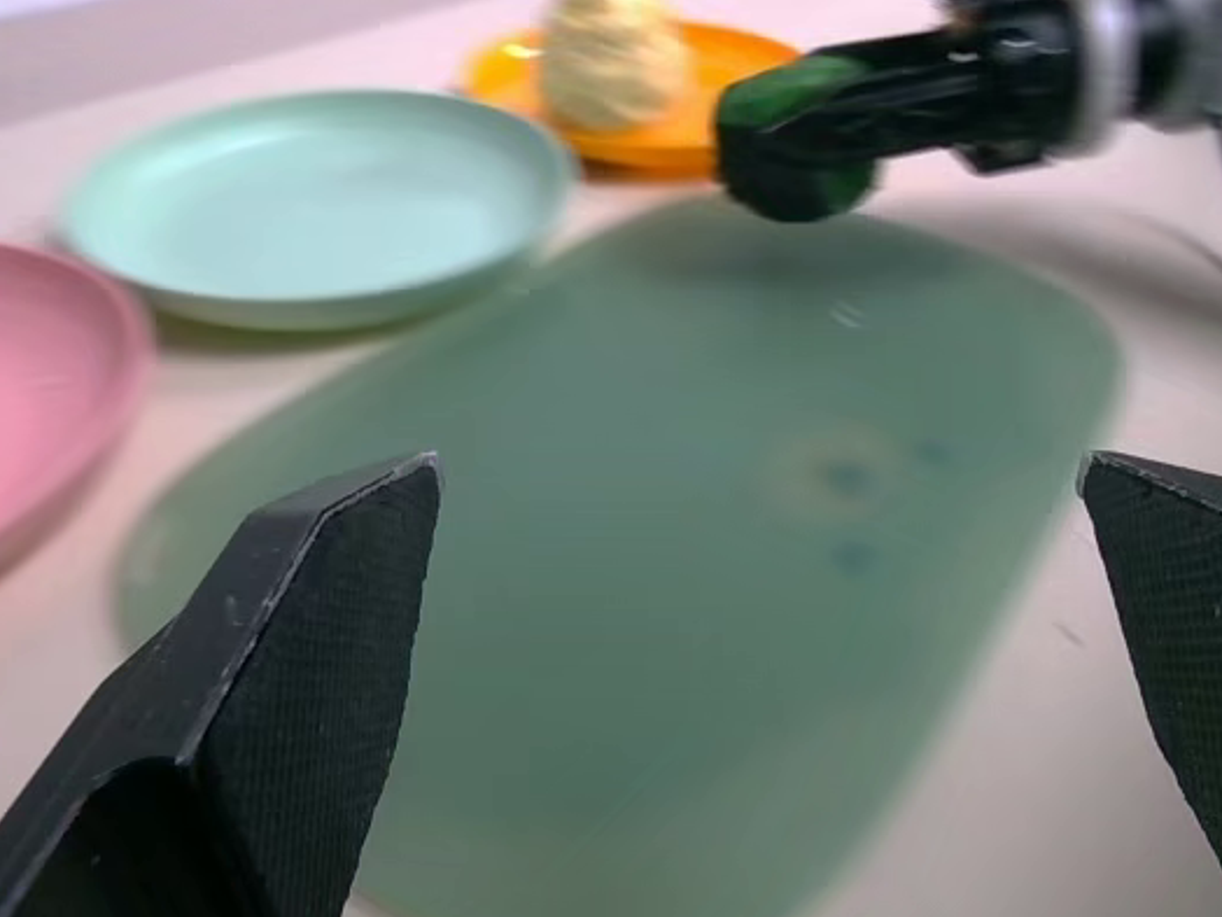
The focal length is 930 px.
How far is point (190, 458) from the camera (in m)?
0.261
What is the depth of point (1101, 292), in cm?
36.2
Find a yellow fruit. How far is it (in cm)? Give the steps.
Position in the image: (614, 64)
Edge pixels: (557, 1), (666, 110)
Size in the image = √((666 - 557)² + (110 - 1)²) = 154 px
Actual size ≈ 6.6 cm
Depth = focal length × actual size / size in the image = 930 × 6.6 / 154 = 39.9 cm
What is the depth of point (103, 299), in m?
0.292
